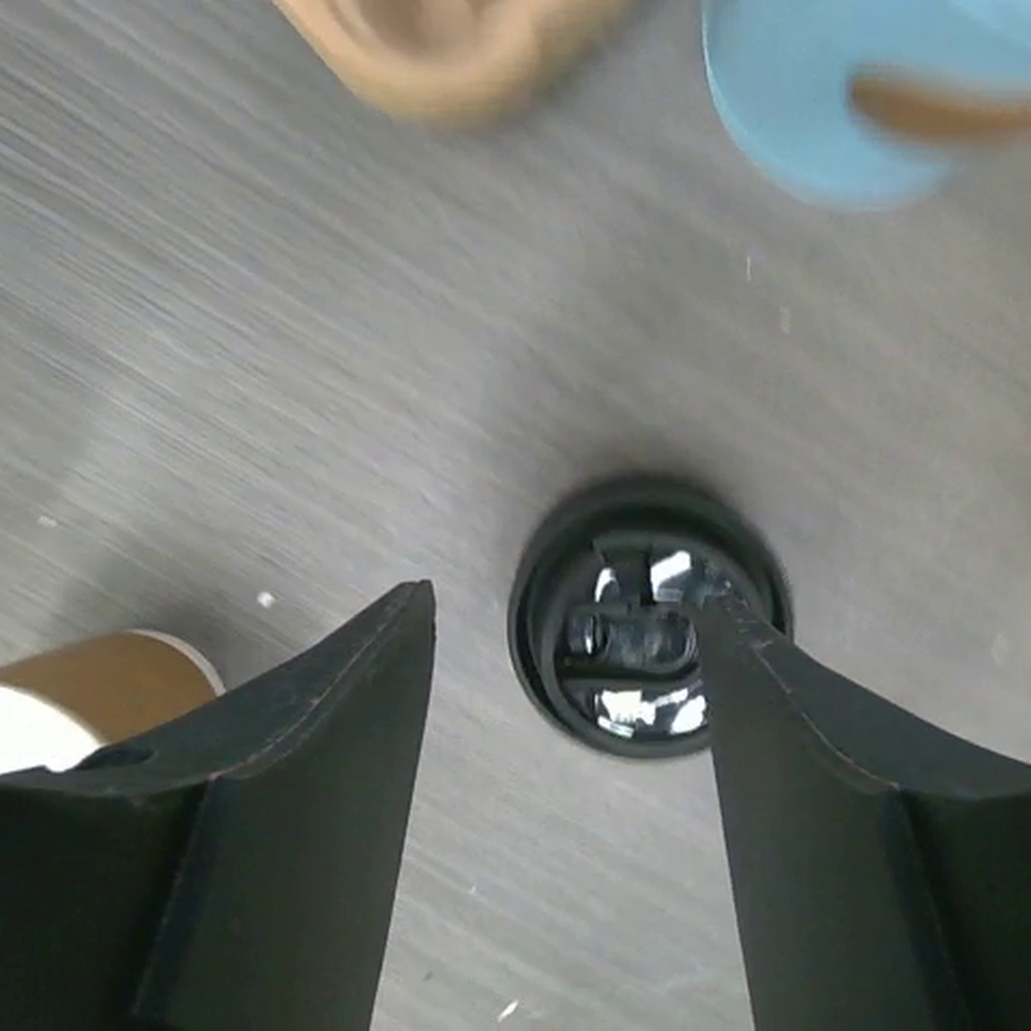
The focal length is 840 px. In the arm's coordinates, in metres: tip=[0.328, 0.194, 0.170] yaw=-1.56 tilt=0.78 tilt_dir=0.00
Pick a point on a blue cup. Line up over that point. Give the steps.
Blue cup: pixel (847, 110)
Where the gripper would land: (565, 551)
Offset right in the picture ≈ 0.070 m
Offset up in the picture ≈ 0.114 m
Picture right, in the arm's axes = (cos(yaw), sin(yaw)) = (cos(-1.56), sin(-1.56)) = (0.011, -1.000)
Picture up, in the arm's axes = (-sin(yaw), cos(yaw)) = (1.000, 0.011)
Move = offset right · picture right + offset up · picture up = 0.070 · (0.011, -1.000) + 0.114 · (1.000, 0.011) = (0.115, -0.069) m
New position = tip + move = (0.328, 0.194) + (0.115, -0.069) = (0.443, 0.125) m
Length of the move = √(0.115² + (-0.069)²) = 0.134 m
Lined up to begin with (within 0.02 m)? 0.134 ≥ 0.02, so no
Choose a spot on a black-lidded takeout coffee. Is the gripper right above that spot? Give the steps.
Black-lidded takeout coffee: pixel (623, 641)
Where the gripper would land: (565, 551)
Offset right in the picture ≈ 0.017 m
Offset up in the picture ≈ -0.024 m
Picture right, in the arm's axes = (cos(yaw), sin(yaw)) = (cos(-1.56), sin(-1.56)) = (0.011, -1.000)
Picture up, in the arm's axes = (-sin(yaw), cos(yaw)) = (1.000, 0.011)
Move = offset right · picture right + offset up · picture up = 0.017 · (0.011, -1.000) + (-0.024) · (1.000, 0.011) = (-0.024, -0.017) m
New position = tip + move = (0.328, 0.194) + (-0.024, -0.017) = (0.304, 0.177) m
Length of the move = √((-0.024)² + (-0.017)²) = 0.029 m
Lined up (within 0.02 m)? 0.029 ≥ 0.02, so no
